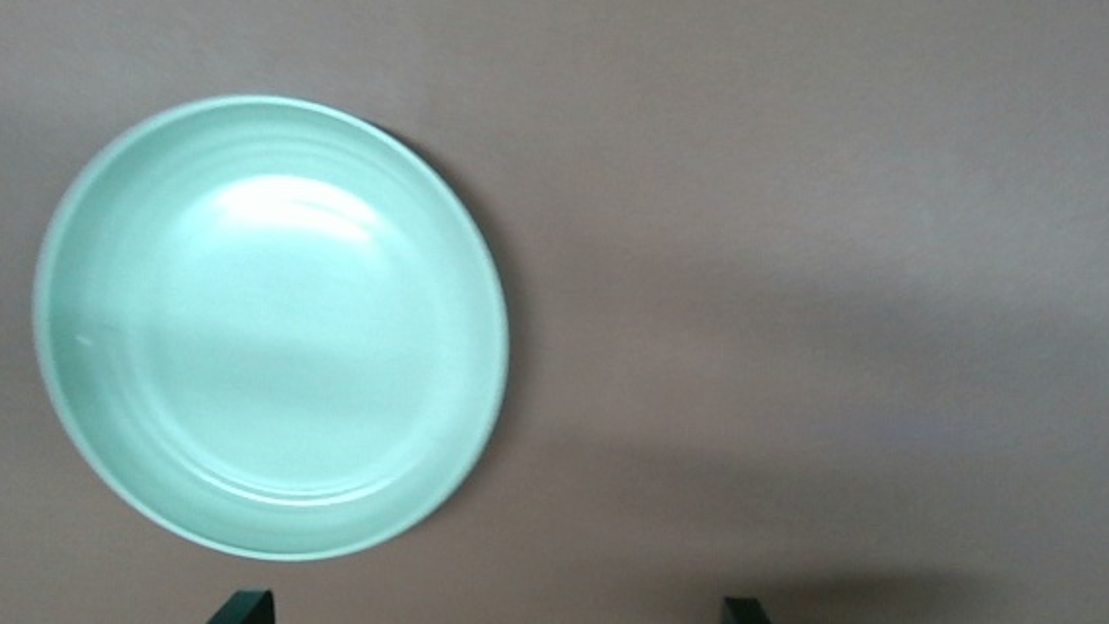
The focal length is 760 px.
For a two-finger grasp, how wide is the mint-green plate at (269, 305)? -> Around 19.7 centimeters
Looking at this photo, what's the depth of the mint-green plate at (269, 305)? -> Around 33.4 centimeters
